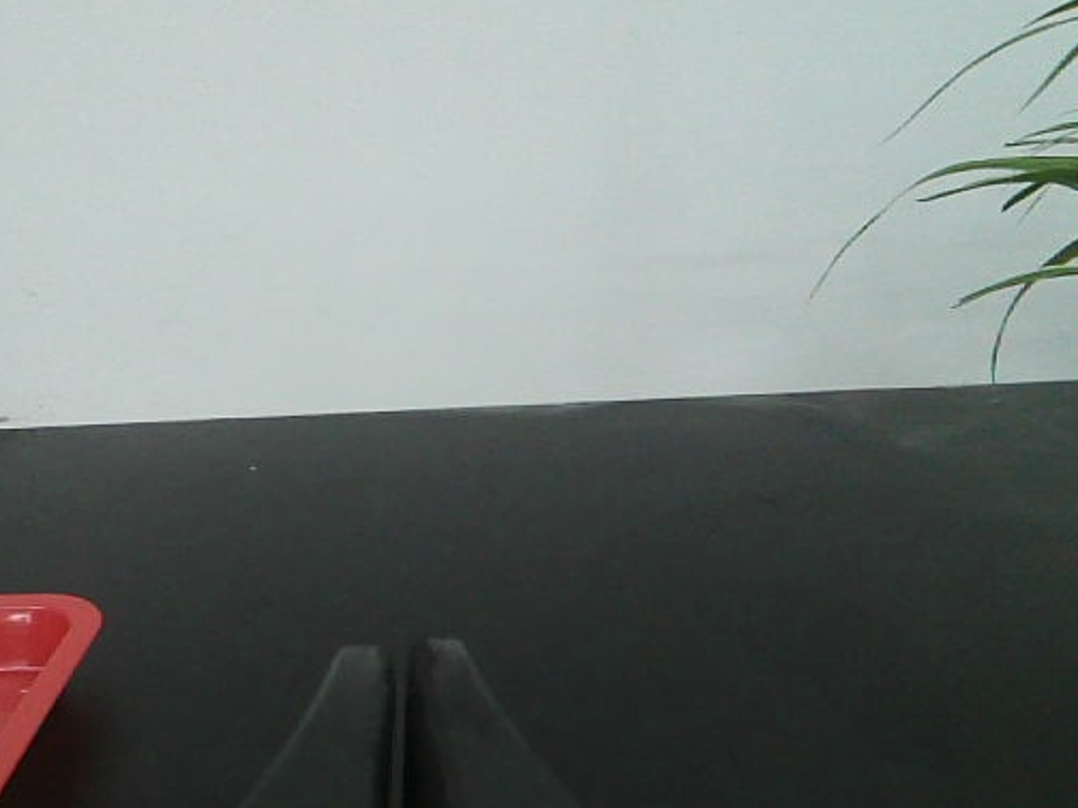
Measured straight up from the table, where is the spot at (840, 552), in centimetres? 0.0
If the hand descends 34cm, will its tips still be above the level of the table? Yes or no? No
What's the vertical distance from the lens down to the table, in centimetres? 26.3
